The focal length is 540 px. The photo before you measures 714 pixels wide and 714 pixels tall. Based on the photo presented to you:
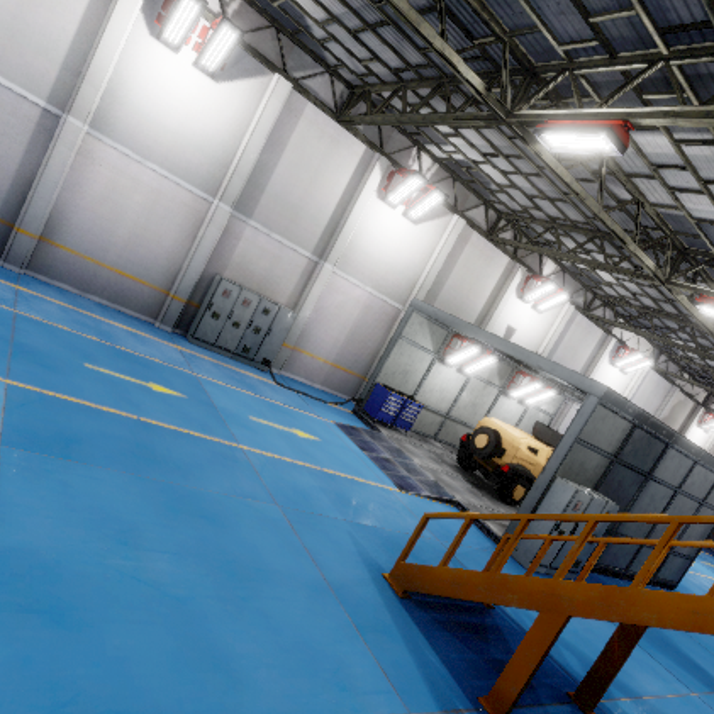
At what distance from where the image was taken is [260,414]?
13.2 m

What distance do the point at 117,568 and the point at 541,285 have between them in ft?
67.1

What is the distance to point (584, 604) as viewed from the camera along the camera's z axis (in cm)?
594

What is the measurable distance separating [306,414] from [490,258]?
35.7 feet

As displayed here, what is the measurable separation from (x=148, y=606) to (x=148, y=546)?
38.9 inches

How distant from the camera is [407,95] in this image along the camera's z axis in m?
15.5

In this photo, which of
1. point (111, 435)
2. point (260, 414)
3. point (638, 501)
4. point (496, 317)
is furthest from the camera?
point (496, 317)

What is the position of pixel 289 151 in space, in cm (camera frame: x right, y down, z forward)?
(-203, -613, 1674)

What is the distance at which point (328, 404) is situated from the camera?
18.3 m

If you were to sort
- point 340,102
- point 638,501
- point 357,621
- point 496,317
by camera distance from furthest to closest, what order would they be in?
point 496,317, point 340,102, point 638,501, point 357,621

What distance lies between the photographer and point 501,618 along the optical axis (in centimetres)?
898

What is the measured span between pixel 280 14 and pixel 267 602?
14.8 metres

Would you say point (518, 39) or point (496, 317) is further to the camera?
point (496, 317)

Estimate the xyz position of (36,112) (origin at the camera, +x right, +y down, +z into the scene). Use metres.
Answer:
(-7.73, -5.86, 13.61)

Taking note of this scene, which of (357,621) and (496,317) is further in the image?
(496,317)

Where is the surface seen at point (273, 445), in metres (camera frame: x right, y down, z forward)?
(-1.77, 1.91, 11.56)

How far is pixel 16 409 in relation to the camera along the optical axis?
7.57 metres

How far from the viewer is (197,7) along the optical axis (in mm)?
13574

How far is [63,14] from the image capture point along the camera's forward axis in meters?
13.3

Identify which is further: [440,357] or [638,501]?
[440,357]

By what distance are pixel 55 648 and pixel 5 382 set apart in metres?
5.21

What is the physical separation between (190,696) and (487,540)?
964 cm

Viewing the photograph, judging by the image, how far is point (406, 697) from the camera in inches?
228
